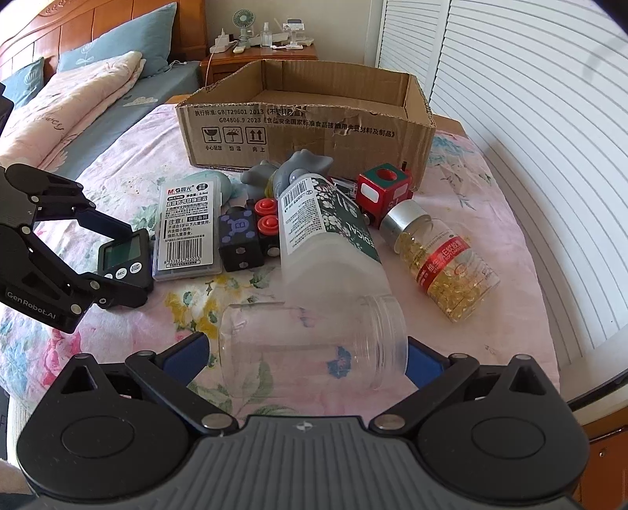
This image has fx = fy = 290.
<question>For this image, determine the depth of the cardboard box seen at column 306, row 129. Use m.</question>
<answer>I'd say 0.244 m.</answer>
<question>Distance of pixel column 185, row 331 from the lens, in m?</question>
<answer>Its depth is about 0.184 m.</answer>
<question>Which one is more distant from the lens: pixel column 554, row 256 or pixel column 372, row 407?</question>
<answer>Pixel column 554, row 256 is the farther one.</answer>
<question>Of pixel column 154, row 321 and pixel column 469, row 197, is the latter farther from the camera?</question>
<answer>yes</answer>
